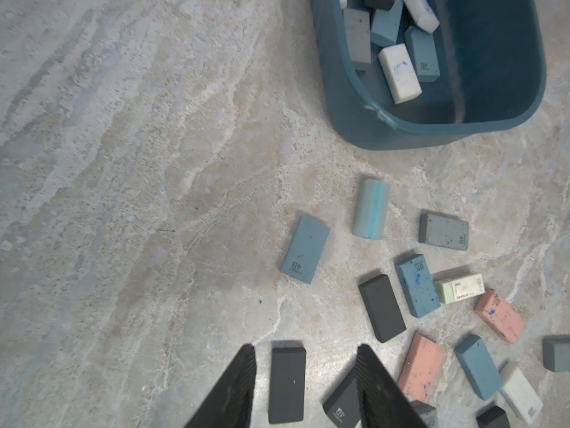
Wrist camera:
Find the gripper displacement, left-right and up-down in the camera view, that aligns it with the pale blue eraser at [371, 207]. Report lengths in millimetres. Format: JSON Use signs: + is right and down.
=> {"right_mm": 51, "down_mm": -9}
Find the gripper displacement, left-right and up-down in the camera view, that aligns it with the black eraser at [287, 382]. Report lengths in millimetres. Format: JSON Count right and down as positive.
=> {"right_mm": -14, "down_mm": 87}
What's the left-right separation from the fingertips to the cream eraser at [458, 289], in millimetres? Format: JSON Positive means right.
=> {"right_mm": 130}
